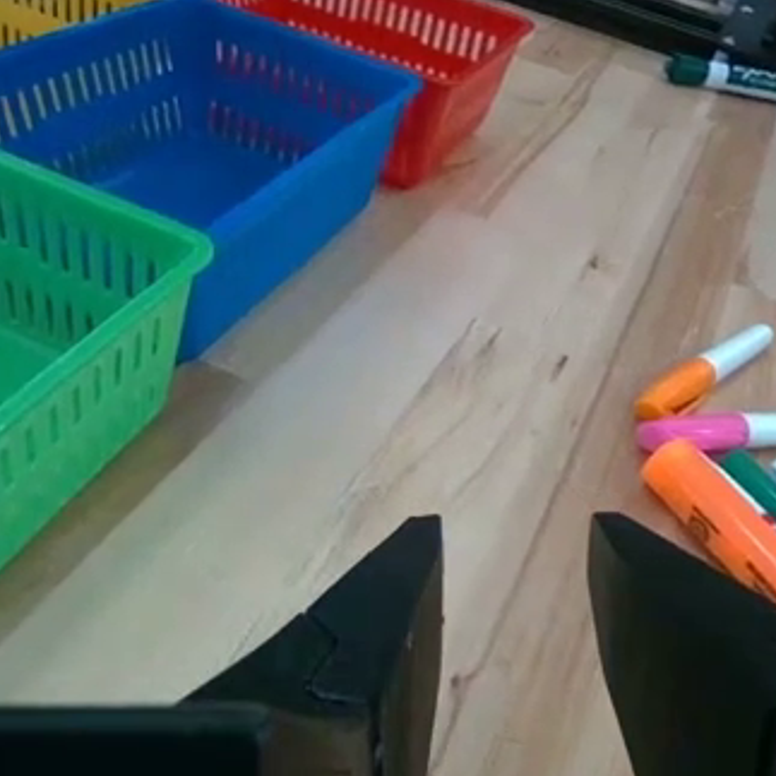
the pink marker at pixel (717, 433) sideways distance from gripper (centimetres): right 8
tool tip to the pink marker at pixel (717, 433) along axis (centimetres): 14
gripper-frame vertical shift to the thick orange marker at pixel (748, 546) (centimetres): down 5
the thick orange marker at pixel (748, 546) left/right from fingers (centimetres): right 7
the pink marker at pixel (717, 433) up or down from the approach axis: down
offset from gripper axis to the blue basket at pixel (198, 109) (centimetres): left 12, up 7
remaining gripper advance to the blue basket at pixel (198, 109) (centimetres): 26
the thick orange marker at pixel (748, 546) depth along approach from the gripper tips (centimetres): 9
